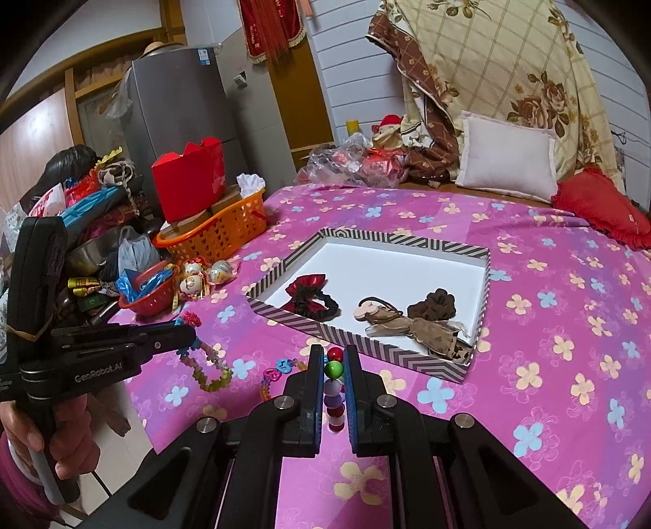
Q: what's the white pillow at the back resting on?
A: it's sitting on the bed, next to a red pillow.
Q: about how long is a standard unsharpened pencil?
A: about 19 cm, or 7.5 inches
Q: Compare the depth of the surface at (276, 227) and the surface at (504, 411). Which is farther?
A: the surface at (276, 227)
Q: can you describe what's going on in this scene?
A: a gripper is holding a colorful beaded band over a bed with a purple floral sheet, where a shallow tray holds a few hair accessories. the room around it is cluttered, with baskets, bags and a grey fridge on the left and pillows and curtains at the back. a hand is visible at the left edge.
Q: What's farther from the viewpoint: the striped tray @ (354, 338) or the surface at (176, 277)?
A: the surface at (176, 277)
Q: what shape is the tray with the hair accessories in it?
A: it's a shallow rectangle with low sides.
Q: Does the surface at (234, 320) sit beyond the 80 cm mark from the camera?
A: no
